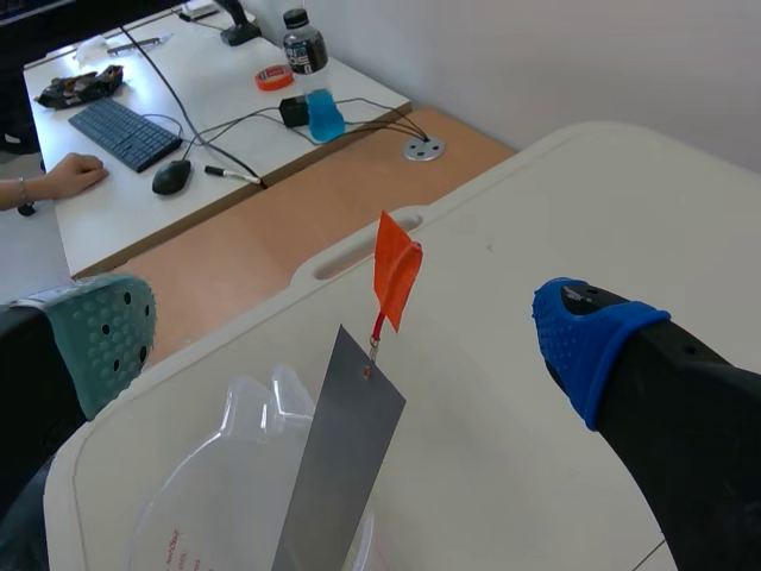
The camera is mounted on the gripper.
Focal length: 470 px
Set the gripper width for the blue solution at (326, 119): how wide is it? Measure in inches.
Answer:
2.3 in, roughly.
